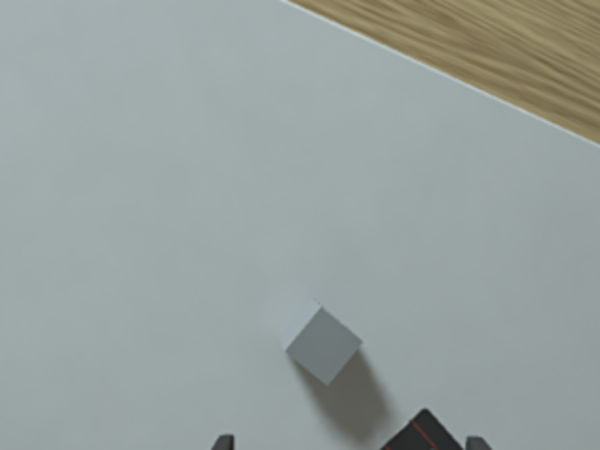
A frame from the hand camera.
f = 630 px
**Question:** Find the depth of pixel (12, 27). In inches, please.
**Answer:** Approximately 11.9 in

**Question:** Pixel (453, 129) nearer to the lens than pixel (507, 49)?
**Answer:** Yes

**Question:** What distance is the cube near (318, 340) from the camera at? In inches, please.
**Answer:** Approximately 12.0 in

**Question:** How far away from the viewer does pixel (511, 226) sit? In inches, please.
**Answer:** Approximately 13.6 in

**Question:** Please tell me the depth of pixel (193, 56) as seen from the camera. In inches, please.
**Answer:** Approximately 12.4 in

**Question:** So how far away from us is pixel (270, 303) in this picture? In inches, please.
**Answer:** Approximately 12.9 in

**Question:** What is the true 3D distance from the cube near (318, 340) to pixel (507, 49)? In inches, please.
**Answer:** Approximately 35.5 in

